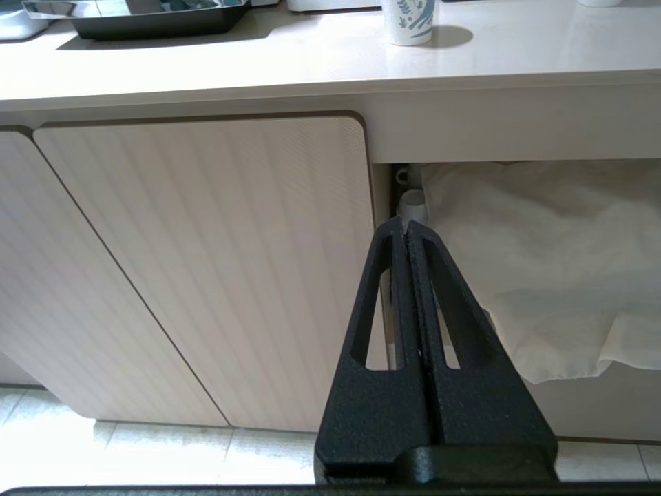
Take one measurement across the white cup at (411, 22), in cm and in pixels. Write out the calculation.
Physical size ~ 5.4 cm
Opposite edges: (384, 22), (432, 22)
Size in pixels = 432 - 384 = 48 px
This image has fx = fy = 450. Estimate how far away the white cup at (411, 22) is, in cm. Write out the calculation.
Distance from the camera = focal length * physical size / size in pixels = 450 * 5.4 / 48 = 50.6 cm
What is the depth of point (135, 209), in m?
0.610
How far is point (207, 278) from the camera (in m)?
0.700
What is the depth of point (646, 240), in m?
0.712
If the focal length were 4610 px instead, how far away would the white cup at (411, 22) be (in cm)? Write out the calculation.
Distance from the camera = focal length * physical size / size in pixels = 4610 * 5.4 / 48 = 518.6 cm
